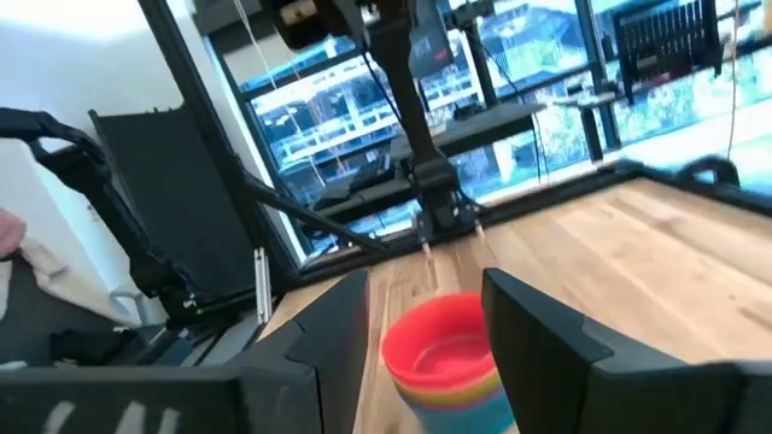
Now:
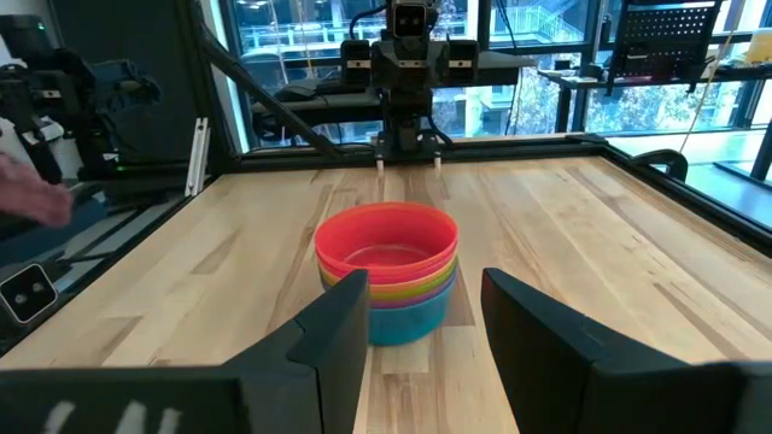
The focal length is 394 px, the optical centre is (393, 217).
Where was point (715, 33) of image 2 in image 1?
[721, 13]
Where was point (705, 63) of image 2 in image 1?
[721, 45]
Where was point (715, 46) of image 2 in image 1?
[728, 22]
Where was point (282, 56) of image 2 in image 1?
[313, 159]
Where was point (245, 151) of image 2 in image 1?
[301, 266]
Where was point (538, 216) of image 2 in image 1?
[593, 262]
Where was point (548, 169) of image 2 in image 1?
[590, 207]
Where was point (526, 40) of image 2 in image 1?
[533, 75]
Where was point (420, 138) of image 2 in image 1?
[456, 211]
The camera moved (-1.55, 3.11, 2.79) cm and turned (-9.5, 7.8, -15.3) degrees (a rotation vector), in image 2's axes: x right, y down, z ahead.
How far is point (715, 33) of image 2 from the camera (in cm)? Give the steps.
In image 1: (721, 13)
Lens distortion: small
With the camera's turn undone = (721, 13) rotated by (9.5, -7.8, 15.3) degrees = (708, 40)
Shift in x = 708 − 715 = -7 px, too small to triangulate
Depth by eye ≈ 211.1 cm
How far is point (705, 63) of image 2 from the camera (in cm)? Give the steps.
In image 1: (721, 45)
Lens distortion: small
With the camera's turn undone = (721, 45) rotated by (9.5, -7.8, 15.3) degrees = (696, 71)
Shift in x = 696 − 705 = -9 px, too small to triangulate
Depth by eye ≈ 217.2 cm
